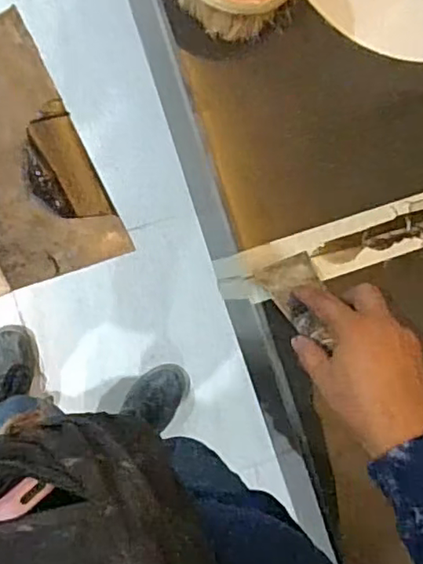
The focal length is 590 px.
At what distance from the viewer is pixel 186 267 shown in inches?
54.66

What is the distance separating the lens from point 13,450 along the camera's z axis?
0.979 feet

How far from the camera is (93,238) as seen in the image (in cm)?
26.4

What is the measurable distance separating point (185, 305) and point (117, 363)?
20.9cm

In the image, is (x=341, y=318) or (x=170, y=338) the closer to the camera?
(x=341, y=318)

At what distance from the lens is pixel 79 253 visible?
26.3cm

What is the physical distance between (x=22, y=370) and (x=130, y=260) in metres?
0.359

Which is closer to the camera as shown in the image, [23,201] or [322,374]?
[23,201]

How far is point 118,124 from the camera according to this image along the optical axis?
144.0 centimetres

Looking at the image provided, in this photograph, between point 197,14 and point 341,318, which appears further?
point 197,14

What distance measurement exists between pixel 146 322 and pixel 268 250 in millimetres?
830

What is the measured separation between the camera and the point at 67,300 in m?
1.379

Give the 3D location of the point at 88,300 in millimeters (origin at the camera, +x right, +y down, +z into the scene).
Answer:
(-294, 42, 1385)

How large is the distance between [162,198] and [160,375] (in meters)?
0.413

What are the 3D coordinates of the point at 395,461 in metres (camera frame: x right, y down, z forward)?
(0.126, 0.124, 0.425)

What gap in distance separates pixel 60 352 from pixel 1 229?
1152 millimetres

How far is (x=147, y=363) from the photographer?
4.534ft

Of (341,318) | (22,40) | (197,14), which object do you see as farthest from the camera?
(197,14)

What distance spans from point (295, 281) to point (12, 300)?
3.151 ft

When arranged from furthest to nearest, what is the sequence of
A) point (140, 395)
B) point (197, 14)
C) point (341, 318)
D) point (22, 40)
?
point (140, 395)
point (197, 14)
point (341, 318)
point (22, 40)

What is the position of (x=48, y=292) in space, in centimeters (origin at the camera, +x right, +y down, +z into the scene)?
(-38.7, 2.6, 137.3)

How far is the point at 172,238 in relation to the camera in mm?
1379

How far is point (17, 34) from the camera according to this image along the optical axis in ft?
0.788
